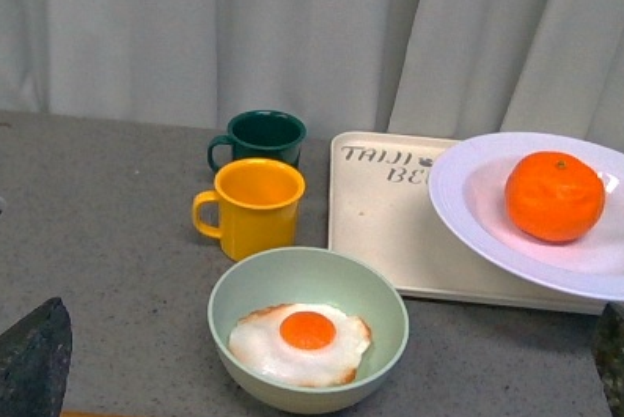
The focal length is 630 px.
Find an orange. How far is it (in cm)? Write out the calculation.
Position in the image: (555, 194)
Edge pixels: (511, 175), (598, 218)
Span in pixels = sqrt((598 - 511)**2 + (218 - 175)**2) = 97 px
Real span ~ 7.4 cm
Distance from the camera = focal length * real span / span in pixels = 630 * 7.4 / 97 = 48.1 cm
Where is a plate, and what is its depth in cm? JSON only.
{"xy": [607, 265], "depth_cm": 48.2}
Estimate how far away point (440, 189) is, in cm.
51.1
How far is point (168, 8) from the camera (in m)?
0.679
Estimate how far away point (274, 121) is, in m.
0.638
